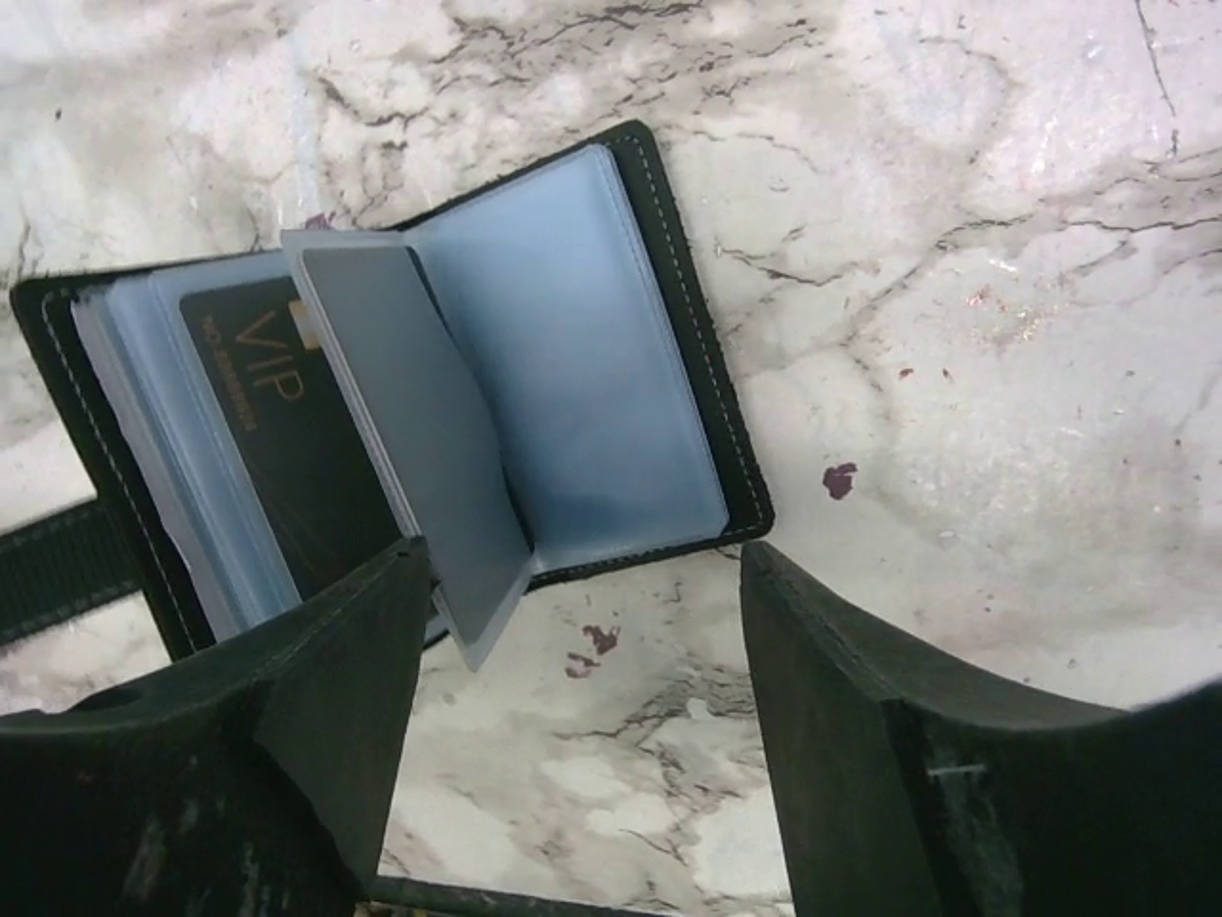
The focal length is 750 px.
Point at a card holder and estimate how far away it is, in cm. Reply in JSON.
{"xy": [44, 300], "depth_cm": 13.6}
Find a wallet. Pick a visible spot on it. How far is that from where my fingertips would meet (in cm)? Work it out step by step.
Where the fingertips would meet: pixel (587, 562), depth ≈ 14.9 cm
Wallet: pixel (489, 377), depth ≈ 19.9 cm
Forward = object depth − fingertip depth = 19.9 − 14.9 = 5.0 cm
Right of the fingertips ≈ -2.8 cm
Down from the fingertips ≈ -4.2 cm
Straight-line distance = √(forward² + right² + down²) = √(5.0² + (-2.8)² + (-4.2)²) = 7.1 cm
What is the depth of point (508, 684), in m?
0.222
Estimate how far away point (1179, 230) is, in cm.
15.7
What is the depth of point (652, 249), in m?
0.182
